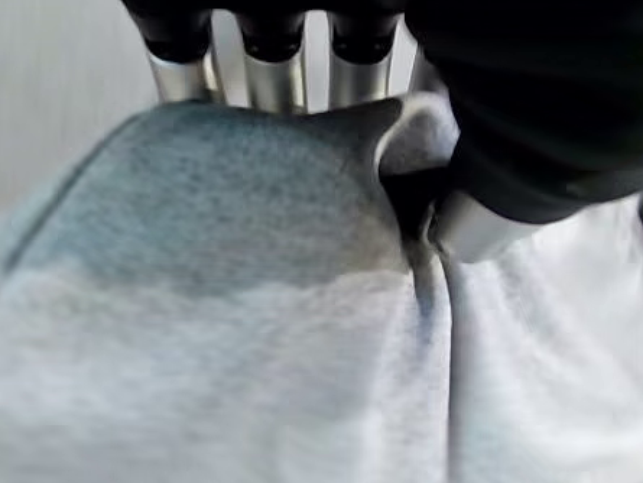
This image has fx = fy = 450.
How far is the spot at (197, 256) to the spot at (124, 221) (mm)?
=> 19 millimeters
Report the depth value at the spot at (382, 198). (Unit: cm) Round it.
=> 11 centimeters
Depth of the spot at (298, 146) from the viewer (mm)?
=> 116 millimeters
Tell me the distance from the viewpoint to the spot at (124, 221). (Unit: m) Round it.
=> 0.11 meters
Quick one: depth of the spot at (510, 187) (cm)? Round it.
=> 7 centimeters
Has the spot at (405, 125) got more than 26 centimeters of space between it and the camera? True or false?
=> false
